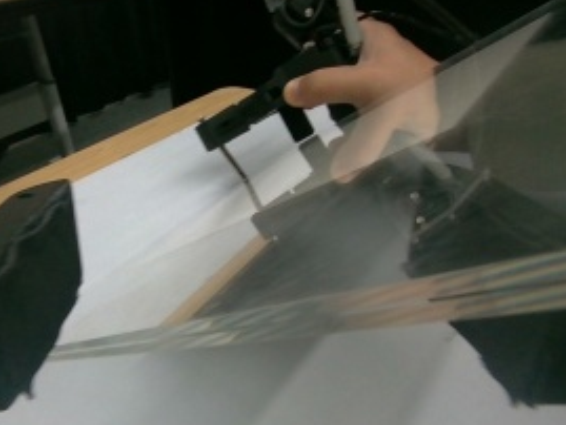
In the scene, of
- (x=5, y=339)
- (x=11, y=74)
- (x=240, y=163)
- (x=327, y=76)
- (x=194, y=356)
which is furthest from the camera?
(x=11, y=74)

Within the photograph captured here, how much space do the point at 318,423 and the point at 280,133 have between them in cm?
34.3

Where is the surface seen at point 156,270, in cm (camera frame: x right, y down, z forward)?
(-8.6, 3.9, 30.0)

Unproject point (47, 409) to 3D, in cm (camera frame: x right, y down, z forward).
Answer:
(-11.6, 9.7, 20.8)

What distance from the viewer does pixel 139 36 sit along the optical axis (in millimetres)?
2436

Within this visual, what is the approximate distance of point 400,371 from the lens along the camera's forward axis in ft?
0.769

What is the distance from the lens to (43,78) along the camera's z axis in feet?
5.328

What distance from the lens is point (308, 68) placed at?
1.105ft

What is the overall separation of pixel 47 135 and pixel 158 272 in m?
2.252

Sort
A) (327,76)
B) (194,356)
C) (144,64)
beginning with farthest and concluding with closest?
(144,64) > (327,76) > (194,356)

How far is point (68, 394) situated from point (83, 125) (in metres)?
2.333

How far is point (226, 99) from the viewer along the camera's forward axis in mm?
645

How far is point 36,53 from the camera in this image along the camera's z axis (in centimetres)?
159.0

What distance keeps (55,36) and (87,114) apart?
41.2cm

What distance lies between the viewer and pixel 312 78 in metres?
0.323

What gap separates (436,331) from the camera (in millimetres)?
258

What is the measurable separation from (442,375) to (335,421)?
0.061 meters

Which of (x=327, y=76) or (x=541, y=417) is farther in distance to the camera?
(x=327, y=76)

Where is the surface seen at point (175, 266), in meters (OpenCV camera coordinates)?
(-0.073, 0.036, 0.302)

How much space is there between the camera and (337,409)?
0.214 meters

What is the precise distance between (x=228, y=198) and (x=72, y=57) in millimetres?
2152

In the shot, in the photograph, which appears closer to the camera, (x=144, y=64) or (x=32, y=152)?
(x=32, y=152)

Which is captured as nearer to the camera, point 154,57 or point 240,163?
point 240,163
